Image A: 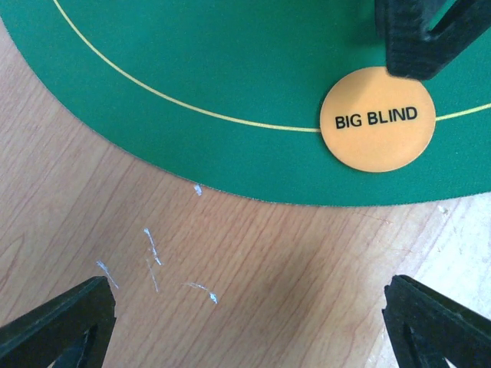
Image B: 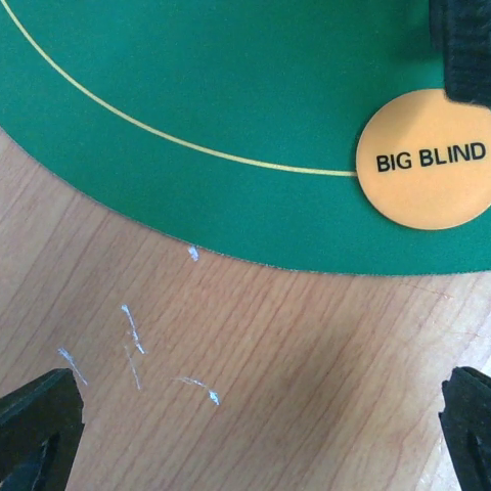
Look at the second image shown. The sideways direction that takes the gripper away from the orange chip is left.
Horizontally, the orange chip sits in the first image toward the right.
